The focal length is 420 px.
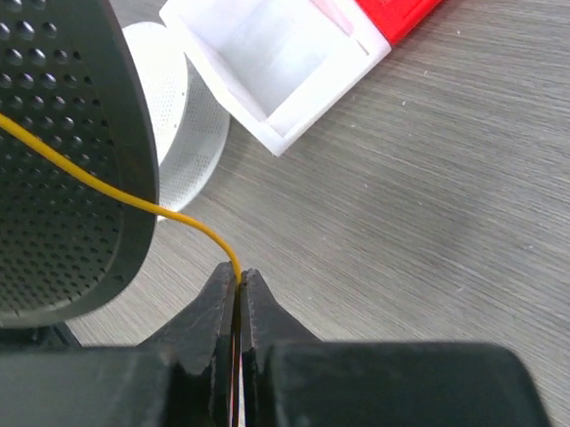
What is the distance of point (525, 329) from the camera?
0.883ft

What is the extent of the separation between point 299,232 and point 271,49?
189 millimetres

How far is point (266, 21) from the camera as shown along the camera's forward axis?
1.416 ft

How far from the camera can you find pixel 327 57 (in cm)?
38.6

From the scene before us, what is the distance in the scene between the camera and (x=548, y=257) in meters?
0.273

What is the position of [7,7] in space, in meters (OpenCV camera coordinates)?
(-0.083, -0.062, 0.120)

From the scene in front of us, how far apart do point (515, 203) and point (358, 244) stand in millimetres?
108

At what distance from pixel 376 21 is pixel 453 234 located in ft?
0.530

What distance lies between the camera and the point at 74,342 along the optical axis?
0.475 metres

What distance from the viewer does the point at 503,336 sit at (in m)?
0.274

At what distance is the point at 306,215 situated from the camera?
0.362 m

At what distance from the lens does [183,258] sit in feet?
1.374

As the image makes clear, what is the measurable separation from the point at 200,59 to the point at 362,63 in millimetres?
133

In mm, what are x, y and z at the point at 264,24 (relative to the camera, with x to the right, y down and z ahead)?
(-22, -190, 431)

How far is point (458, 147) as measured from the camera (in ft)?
1.030

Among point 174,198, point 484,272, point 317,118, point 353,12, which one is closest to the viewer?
point 484,272

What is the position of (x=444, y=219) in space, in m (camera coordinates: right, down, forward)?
(0.111, 0.004, 0.308)

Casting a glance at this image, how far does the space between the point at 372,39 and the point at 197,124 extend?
0.552 feet

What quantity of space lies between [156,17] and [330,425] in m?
0.590

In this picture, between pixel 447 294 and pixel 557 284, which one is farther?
pixel 447 294

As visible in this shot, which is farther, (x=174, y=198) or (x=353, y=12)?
(x=174, y=198)

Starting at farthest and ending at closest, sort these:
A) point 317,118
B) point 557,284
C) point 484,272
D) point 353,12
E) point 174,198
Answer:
1. point 174,198
2. point 317,118
3. point 353,12
4. point 484,272
5. point 557,284

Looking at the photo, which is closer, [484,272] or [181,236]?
[484,272]
